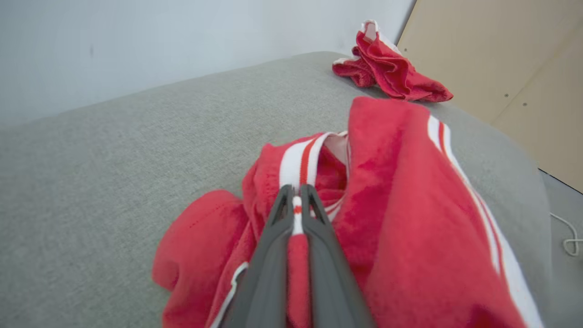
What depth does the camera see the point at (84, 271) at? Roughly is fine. About 121 mm from the camera.
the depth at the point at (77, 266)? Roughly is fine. The point at (77, 266) sits about 122 mm away.
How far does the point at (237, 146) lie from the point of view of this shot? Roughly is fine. 219 mm or so.
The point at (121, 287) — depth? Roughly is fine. That's 119 mm.
